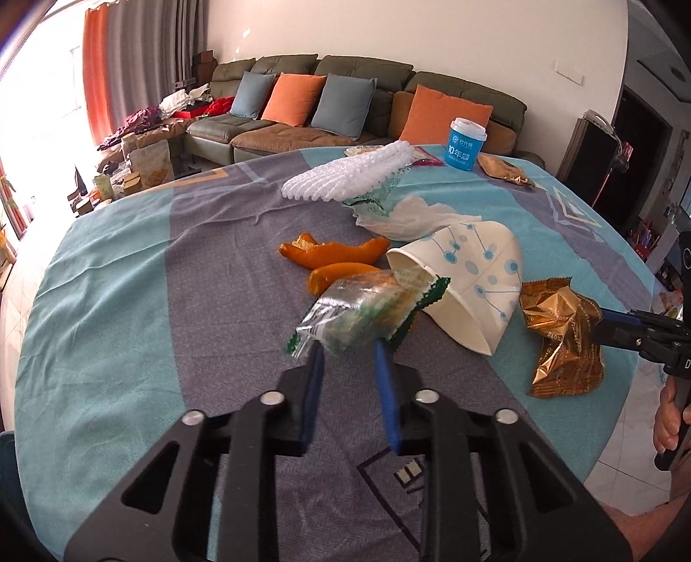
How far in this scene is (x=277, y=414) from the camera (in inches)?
2.73

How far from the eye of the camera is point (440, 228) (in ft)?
0.626

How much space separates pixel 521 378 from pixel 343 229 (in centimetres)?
17.6

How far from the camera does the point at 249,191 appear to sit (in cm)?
24.4

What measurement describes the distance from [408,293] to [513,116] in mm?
1510

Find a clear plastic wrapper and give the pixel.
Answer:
[367,309]

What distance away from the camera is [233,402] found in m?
0.113

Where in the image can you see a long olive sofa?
[385, 73]

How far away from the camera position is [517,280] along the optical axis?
149 mm

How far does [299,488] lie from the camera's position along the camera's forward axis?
0.089 m

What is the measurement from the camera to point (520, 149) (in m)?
1.224

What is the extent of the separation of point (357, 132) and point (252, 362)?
1.456 meters

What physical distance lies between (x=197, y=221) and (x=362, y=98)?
1370mm

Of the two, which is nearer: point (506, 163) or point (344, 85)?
point (506, 163)

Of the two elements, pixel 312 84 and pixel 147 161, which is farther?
pixel 312 84

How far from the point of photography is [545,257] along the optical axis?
23.3 centimetres

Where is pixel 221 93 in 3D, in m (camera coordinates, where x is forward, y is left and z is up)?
(1.863, 1.226, 1.766)

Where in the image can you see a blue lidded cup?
[467, 145]

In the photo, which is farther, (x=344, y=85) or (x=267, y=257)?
(x=344, y=85)

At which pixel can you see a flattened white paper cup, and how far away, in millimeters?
(471, 281), 150 millimeters

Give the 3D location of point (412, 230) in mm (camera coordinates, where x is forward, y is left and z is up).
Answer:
(190, -46, 35)

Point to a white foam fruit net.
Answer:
(350, 177)

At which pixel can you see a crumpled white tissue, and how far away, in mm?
(415, 214), 191 mm
